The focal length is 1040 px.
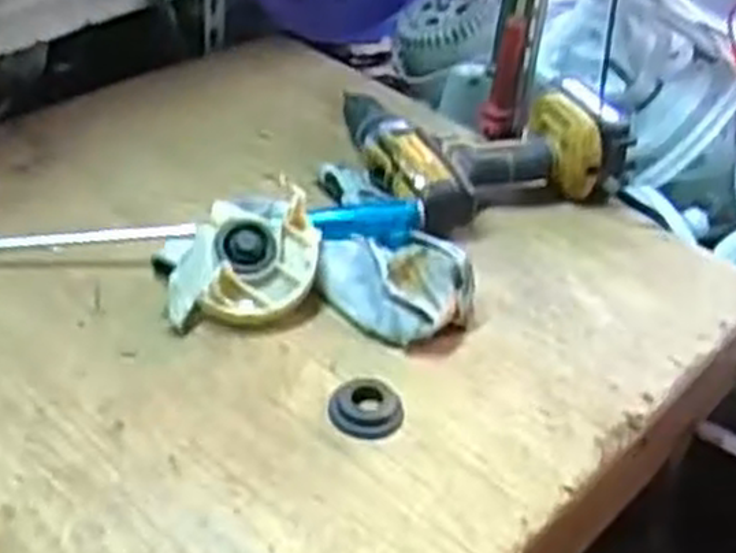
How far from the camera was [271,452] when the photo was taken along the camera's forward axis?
655mm

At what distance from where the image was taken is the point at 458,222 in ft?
2.724

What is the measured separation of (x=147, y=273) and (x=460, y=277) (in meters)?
0.230

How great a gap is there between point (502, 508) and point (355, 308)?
188 millimetres

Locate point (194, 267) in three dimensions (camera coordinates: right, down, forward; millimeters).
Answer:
(-121, -6, 733)

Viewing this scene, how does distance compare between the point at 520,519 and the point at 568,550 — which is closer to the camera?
the point at 520,519

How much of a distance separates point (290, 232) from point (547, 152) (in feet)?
0.830

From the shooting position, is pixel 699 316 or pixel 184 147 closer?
pixel 699 316

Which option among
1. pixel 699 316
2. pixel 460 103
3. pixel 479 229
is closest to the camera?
pixel 699 316

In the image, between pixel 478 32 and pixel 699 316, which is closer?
pixel 699 316

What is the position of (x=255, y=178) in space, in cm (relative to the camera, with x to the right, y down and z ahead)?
(-9.7, -8.4, 89.6)

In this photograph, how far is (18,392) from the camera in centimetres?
67.9

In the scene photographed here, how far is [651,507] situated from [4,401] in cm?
53.8

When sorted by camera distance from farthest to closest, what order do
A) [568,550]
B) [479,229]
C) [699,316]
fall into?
[479,229] > [699,316] > [568,550]

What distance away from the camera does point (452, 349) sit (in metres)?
0.738

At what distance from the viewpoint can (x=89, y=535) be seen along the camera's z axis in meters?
0.595

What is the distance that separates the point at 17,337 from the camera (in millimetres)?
720

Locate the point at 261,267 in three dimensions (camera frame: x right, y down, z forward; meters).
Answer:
(-0.075, -0.006, 0.741)

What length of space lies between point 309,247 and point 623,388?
0.798ft

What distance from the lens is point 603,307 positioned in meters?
0.787

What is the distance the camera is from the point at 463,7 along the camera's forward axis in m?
1.056

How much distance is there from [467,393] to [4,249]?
0.357m

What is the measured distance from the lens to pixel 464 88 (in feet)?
3.365
